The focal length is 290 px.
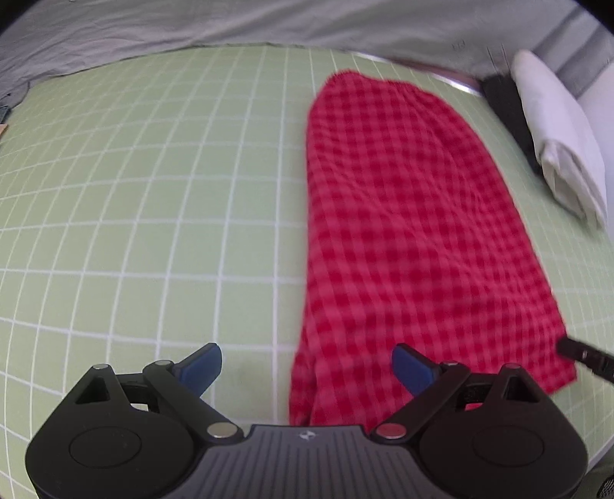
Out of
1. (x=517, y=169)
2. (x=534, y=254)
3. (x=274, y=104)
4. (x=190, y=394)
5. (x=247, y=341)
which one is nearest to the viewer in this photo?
(x=190, y=394)

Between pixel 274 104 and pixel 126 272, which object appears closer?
pixel 126 272

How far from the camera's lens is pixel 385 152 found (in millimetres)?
244

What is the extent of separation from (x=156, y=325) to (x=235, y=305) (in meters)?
0.05

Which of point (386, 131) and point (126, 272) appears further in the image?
point (386, 131)

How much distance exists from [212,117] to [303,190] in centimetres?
14.4

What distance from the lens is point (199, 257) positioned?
0.610 feet

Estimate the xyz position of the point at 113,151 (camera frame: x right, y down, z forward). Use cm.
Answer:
(-20.3, -12.6, 22.0)

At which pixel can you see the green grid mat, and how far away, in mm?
[146, 200], 200 mm

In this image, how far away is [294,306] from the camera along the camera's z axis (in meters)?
0.18

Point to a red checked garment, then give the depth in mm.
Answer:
[407,230], 207 mm

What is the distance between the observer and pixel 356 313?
17.4 cm

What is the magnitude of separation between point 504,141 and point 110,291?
591 millimetres

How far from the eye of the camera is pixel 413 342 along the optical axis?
177 millimetres

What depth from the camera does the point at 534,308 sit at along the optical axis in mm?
211

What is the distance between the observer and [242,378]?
0.16m

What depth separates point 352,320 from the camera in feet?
0.56

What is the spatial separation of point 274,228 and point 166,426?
6.59 inches

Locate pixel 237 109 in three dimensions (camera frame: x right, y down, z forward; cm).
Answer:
(-8.1, -18.3, 27.2)
